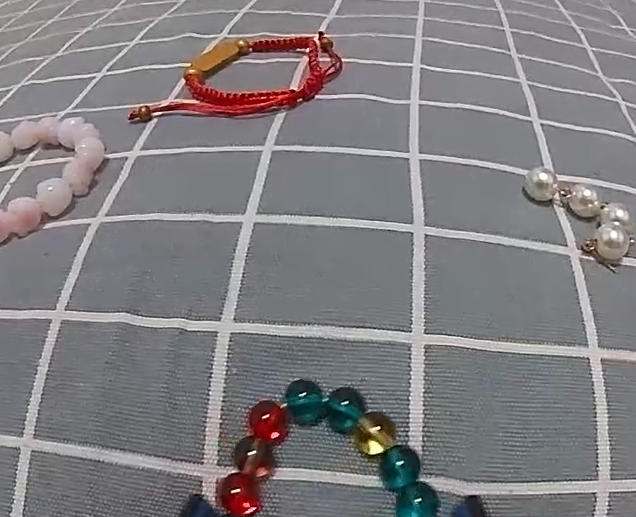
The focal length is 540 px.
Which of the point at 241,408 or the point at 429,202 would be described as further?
the point at 429,202

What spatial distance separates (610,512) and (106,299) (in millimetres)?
142

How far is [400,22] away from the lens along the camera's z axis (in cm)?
27.8

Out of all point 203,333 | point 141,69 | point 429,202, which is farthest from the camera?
point 141,69

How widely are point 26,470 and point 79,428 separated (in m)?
0.018

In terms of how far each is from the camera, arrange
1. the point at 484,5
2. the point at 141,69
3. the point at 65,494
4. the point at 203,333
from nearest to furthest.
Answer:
the point at 65,494, the point at 203,333, the point at 141,69, the point at 484,5

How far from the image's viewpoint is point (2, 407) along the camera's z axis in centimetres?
12.1

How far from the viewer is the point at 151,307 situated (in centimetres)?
14.0

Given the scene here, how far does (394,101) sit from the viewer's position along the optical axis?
209 millimetres

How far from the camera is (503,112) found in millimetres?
208

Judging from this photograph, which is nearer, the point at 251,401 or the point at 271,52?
the point at 251,401

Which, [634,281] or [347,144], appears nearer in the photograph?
[634,281]

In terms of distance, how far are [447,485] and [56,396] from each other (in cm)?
9.9

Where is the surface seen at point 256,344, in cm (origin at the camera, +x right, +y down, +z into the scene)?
(-1.5, 2.1, 13.3)

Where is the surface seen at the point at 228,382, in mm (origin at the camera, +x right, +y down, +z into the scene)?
(-22, 30, 126)

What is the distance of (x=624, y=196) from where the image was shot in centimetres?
17.4

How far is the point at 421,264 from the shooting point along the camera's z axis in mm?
150

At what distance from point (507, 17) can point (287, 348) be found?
27.2 centimetres

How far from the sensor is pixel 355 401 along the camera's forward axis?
0.401 ft

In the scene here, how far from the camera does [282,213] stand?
16.3cm

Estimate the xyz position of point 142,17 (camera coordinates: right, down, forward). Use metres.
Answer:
(-0.107, -0.154, 0.299)

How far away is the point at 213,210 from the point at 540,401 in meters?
0.109

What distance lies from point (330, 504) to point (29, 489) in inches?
2.88
